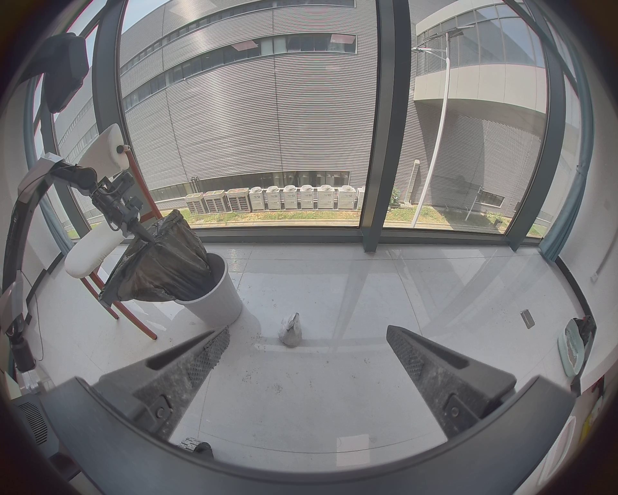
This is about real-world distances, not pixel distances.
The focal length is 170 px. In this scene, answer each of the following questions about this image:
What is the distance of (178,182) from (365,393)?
53.19 inches

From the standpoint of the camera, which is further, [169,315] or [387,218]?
[387,218]

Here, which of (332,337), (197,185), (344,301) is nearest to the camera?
(332,337)

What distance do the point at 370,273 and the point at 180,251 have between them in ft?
2.607

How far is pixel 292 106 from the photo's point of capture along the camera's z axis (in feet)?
1.949

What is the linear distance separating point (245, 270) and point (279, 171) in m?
0.530

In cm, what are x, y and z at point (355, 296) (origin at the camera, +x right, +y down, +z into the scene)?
(20.7, 20.8, 69.5)

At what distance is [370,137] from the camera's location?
0.664 meters

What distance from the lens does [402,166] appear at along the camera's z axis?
28.84 inches

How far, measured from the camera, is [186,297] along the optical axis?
449 mm

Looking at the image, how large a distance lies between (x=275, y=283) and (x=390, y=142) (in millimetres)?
771

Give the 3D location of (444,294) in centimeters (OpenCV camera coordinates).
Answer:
(66.4, 22.5, 66.0)

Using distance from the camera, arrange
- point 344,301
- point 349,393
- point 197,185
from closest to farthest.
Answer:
1. point 349,393
2. point 344,301
3. point 197,185

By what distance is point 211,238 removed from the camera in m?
0.966

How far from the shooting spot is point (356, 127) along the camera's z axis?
25.25 inches

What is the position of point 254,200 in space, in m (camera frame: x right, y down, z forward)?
(-0.301, -0.269, 0.900)

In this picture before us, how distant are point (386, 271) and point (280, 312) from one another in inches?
21.54

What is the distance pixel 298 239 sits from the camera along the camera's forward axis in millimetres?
959

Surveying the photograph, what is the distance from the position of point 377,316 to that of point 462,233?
0.979 meters

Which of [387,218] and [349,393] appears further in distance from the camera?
[387,218]

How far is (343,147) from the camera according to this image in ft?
2.319

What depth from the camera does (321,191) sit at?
86.0 cm
